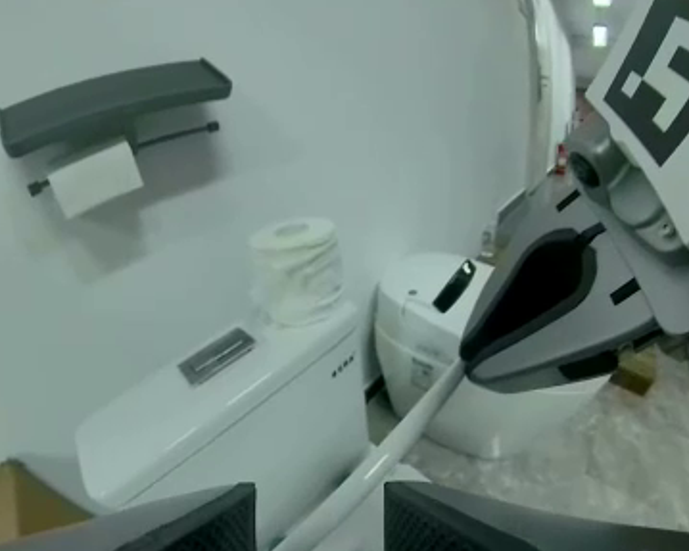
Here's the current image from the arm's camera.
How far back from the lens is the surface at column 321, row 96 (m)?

Somewhere near 0.587 m.

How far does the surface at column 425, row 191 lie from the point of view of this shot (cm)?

99.0 cm.

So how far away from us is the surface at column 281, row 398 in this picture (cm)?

Depth: 28.8 cm.

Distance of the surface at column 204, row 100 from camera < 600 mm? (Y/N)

Y.

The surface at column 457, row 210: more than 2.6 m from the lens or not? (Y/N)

N.

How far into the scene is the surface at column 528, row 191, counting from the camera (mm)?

It's about 2459 mm away.

